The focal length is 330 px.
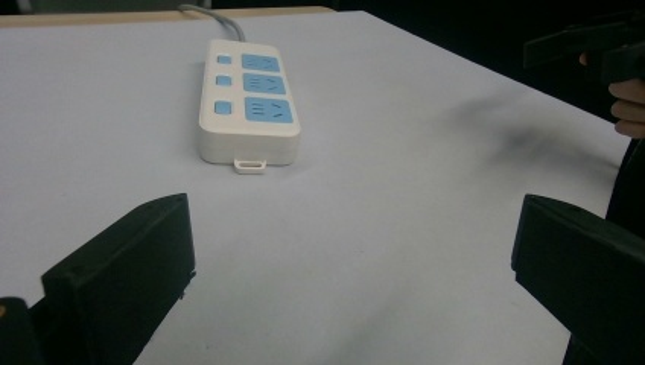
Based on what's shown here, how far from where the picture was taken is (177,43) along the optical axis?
37.0cm

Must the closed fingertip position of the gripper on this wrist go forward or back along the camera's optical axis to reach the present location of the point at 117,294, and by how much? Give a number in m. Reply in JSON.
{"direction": "back", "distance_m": 0.053}

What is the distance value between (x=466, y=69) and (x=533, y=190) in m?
0.286

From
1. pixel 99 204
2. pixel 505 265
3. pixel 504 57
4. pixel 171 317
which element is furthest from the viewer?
pixel 504 57

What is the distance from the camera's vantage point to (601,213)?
11.73 inches

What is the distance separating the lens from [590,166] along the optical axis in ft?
1.185

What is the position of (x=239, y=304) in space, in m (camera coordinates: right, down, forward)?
(-0.042, 0.061, 0.166)

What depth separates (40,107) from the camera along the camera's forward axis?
0.799 feet

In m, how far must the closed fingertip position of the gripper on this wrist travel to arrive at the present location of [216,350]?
0.095

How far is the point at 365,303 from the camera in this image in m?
0.181

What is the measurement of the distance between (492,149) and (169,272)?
13.55 inches

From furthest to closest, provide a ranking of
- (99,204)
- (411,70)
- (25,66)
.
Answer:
1. (411,70)
2. (25,66)
3. (99,204)

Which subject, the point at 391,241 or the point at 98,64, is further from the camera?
the point at 98,64

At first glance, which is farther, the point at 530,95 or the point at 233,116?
the point at 530,95

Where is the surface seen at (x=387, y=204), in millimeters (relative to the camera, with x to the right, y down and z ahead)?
(48, 16, 245)

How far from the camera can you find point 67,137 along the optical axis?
0.227 meters

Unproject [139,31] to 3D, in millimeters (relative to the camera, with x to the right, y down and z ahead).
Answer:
(-209, -173, 374)

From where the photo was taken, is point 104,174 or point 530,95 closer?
point 104,174

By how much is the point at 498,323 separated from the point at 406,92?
289 millimetres

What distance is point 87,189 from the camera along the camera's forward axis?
0.199 m

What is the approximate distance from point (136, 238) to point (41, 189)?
180mm

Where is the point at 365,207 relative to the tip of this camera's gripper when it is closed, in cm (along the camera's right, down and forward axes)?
(2.1, 1.0, 12.4)

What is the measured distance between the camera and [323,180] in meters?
0.250

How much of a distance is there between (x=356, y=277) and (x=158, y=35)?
35.6 centimetres

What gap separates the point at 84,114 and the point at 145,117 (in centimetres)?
4.2

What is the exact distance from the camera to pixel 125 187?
0.673ft

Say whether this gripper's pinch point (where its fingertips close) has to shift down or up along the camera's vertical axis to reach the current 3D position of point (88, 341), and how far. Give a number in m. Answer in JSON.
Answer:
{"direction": "down", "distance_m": 0.019}
